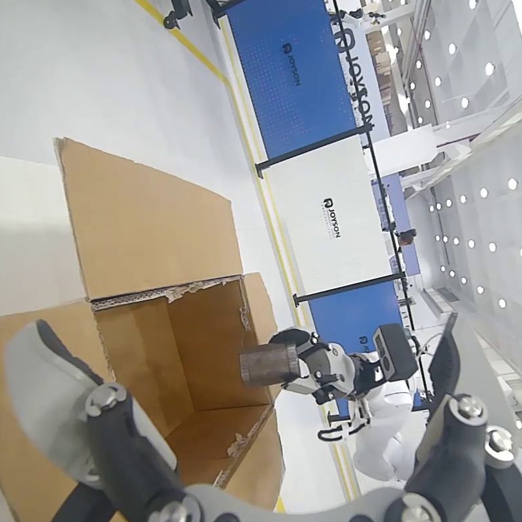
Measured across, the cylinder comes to 2.0 in.
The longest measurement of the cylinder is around 2.8 in.
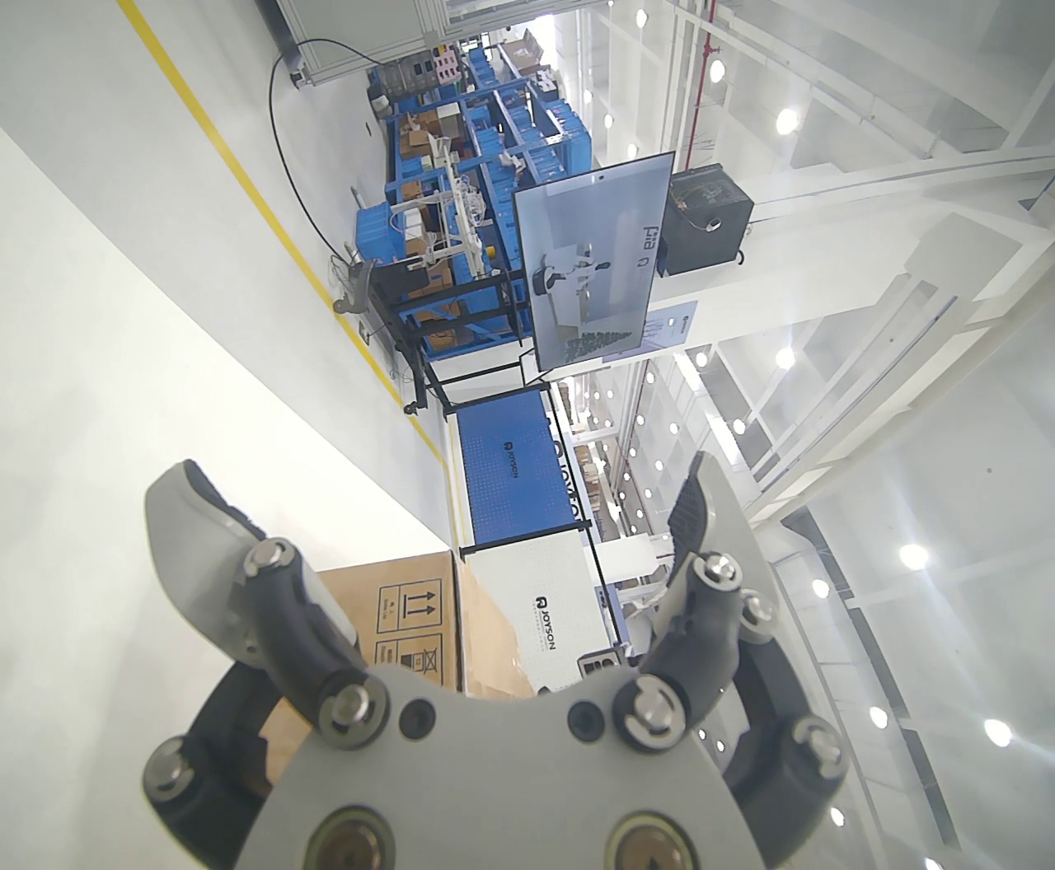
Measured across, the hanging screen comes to 32.4 in.
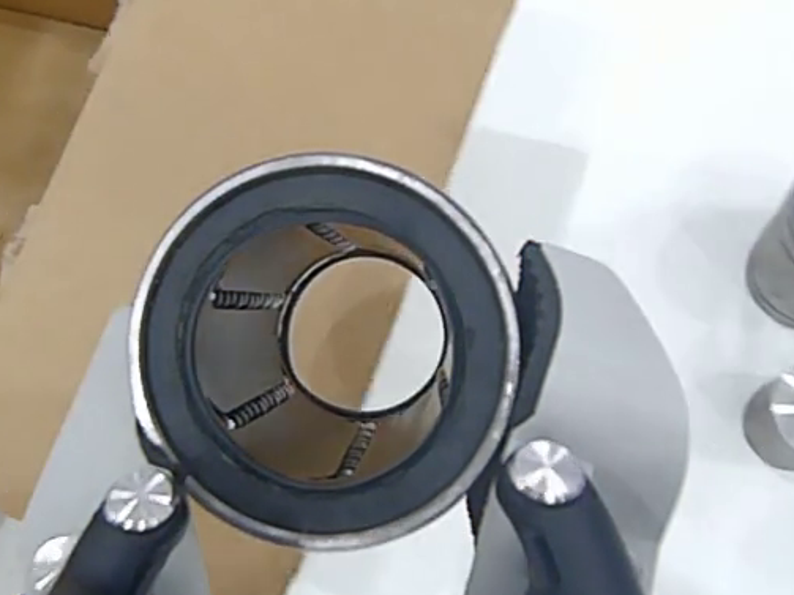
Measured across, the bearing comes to 2.0 in.
